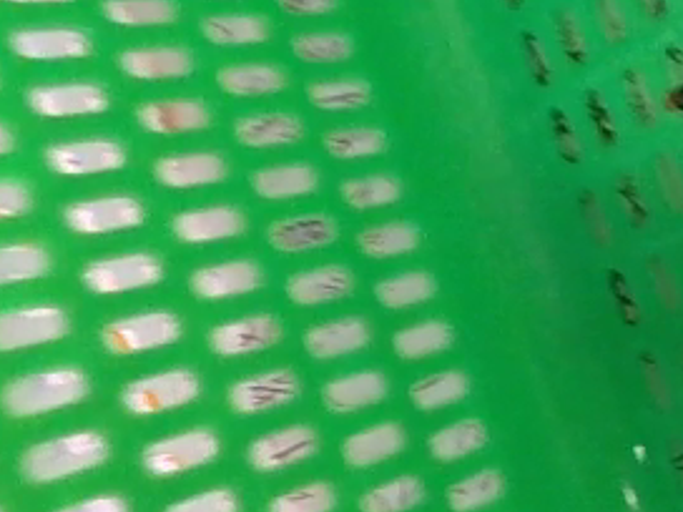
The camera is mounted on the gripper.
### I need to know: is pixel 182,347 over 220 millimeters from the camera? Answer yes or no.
No

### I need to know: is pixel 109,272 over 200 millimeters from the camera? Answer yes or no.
No

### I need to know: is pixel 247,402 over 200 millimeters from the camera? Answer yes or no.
No

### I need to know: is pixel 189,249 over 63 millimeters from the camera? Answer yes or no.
Yes

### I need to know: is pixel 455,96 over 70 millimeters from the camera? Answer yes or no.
Yes

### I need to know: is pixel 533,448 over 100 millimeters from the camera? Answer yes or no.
Yes

